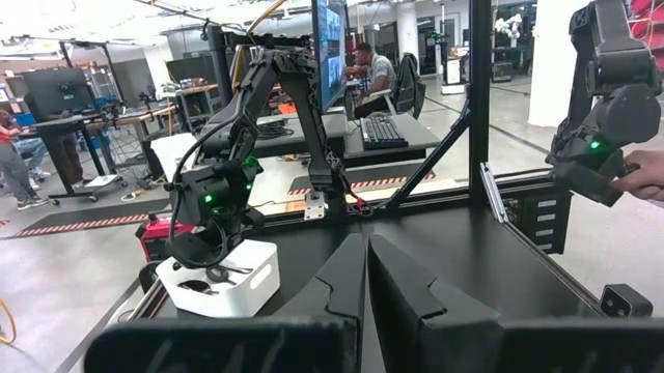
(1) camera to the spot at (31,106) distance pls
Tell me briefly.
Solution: 11 feet, roughly.
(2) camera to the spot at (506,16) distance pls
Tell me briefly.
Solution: 16 feet, roughly.
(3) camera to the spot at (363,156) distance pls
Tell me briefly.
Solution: 4 feet, roughly.
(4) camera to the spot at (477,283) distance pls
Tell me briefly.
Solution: 2 feet, roughly.
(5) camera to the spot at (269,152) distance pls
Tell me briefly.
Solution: 4 feet, roughly.
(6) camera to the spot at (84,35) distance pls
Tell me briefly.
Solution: 14 feet, roughly.
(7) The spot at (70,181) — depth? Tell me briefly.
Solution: Around 13 feet.
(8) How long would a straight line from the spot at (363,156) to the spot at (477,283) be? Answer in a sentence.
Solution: They're about 2 feet apart.
